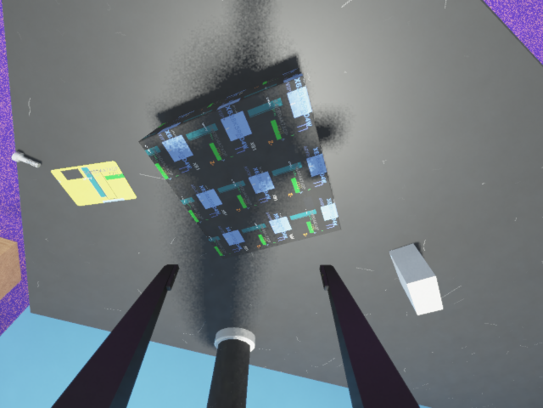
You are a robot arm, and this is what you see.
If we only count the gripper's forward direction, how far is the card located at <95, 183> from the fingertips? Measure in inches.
6.1 inches
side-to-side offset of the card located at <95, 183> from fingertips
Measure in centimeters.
left by 20.6 centimeters
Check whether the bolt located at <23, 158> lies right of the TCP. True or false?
false
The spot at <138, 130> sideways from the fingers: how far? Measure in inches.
left by 5.1 inches
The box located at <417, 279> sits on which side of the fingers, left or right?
right
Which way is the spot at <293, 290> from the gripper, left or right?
right
